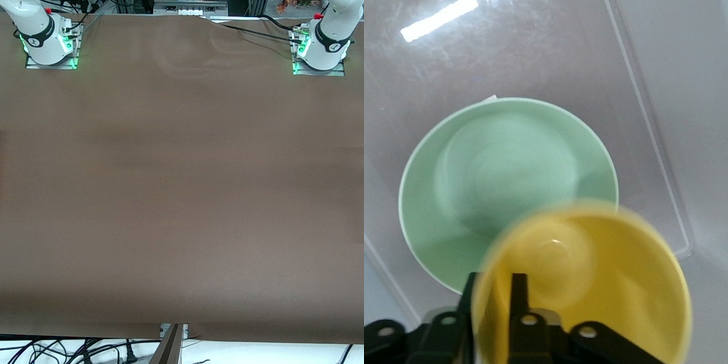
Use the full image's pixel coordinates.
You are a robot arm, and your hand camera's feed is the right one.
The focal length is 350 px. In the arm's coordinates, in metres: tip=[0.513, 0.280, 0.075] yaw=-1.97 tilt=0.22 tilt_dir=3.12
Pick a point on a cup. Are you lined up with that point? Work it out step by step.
Cup: at (598, 294)
Spot straight below the gripper: (497, 293)
Offset right in the picture ≈ 0.054 m
Offset up in the picture ≈ -0.016 m
Picture right, in the arm's axes = (cos(yaw), sin(yaw)) = (cos(-1.97), sin(-1.97)) = (-0.389, -0.921)
Picture up, in the arm's axes = (-sin(yaw), cos(yaw)) = (0.921, -0.389)
Move = offset right × picture right + offset up × picture up = 0.054 × (-0.389, -0.921) + (-0.016) × (0.921, -0.389) = (-0.036, -0.044) m
Target = tip + move = (0.513, 0.280) + (-0.036, -0.044) = (0.477, 0.236) m
Distance to move = √((-0.036)² + (-0.044)²) = 0.057 m
Lined up (within 0.02 m)? 0.057 ≥ 0.02, so no
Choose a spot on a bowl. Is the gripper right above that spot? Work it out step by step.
Bowl: at (499, 176)
Spot straight below the gripper: (497, 293)
Offset right in the picture ≈ 0.004 m
Offset up in the picture ≈ 0.031 m
Picture right, in the arm's axes = (cos(yaw), sin(yaw)) = (cos(-1.97), sin(-1.97)) = (-0.389, -0.921)
Picture up, in the arm's axes = (-sin(yaw), cos(yaw)) = (0.921, -0.389)
Move = offset right × picture right + offset up × picture up = 0.004 × (-0.389, -0.921) + 0.031 × (0.921, -0.389) = (0.027, -0.016) m
Target = tip + move = (0.513, 0.280) + (0.027, -0.016) = (0.540, 0.264) m
Distance to move = √(0.027² + (-0.016)²) = 0.031 m
Lined up (within 0.02 m)? 0.031 ≥ 0.02, so no
